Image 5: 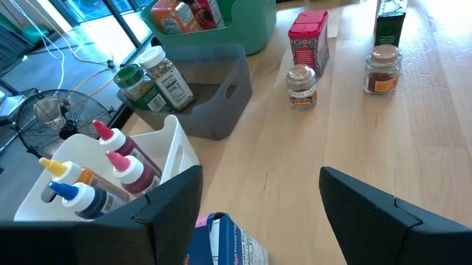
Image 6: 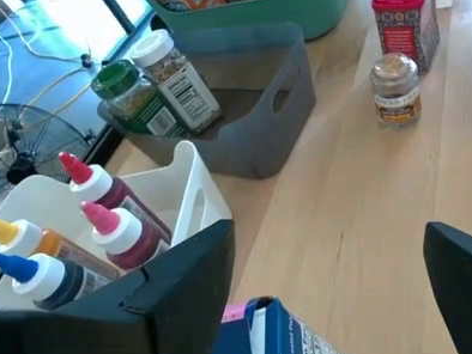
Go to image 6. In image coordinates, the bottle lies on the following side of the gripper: left.
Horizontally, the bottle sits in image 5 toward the left.
